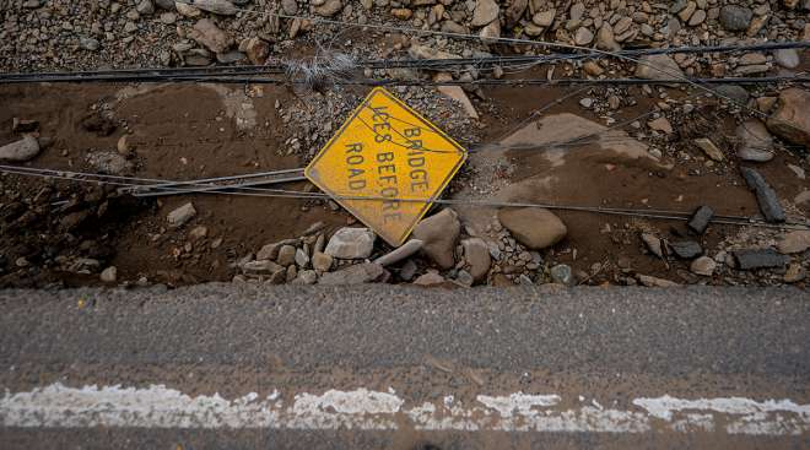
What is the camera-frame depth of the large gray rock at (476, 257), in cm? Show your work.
Edge pixels: (470, 237), (481, 280)
Physical size across the view ≈ 25.6 cm
Size in pixels = √((481 - 470)² + (280 - 237)²) = 44 px
Focal length ≈ 450 px
Distance = focal length · physical size / size in pixels = 450 · 25.6 / 44 = 261.8 cm
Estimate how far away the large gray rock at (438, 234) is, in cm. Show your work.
Edge pixels: (446, 207), (446, 269)
Physical size across the view ≈ 36.4 cm
Size in pixels = 269 - 207 = 62 px
Distance = focal length · physical size / size in pixels = 450 · 36.4 / 62 = 264.2 cm
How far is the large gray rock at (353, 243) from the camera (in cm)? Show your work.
Edge pixels: (326, 244), (374, 245)
Physical size across the view ≈ 27.6 cm
Size in pixels = √((374 - 326)² + (245 - 244)²) = 48 px
Distance = focal length · physical size / size in pixels = 450 · 27.6 / 48 = 258.8 cm
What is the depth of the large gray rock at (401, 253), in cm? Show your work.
Edge pixels: (379, 265), (422, 240)
Physical size across the view ≈ 28.5 cm
Size in pixels = √((422 - 379)² + (265 - 240)²) = 50 px
Distance = focal length · physical size / size in pixels = 450 · 28.5 / 50 = 256.5 cm
